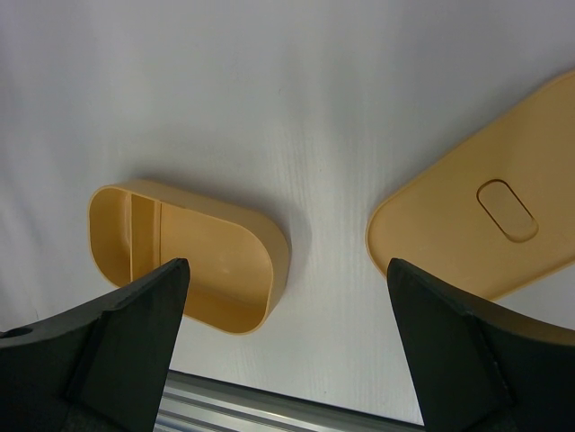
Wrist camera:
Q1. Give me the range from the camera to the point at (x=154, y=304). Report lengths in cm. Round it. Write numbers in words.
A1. Eleven centimetres.

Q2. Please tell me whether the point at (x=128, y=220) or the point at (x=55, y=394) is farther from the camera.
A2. The point at (x=128, y=220).

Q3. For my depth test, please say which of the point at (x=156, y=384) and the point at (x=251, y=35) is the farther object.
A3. The point at (x=251, y=35).

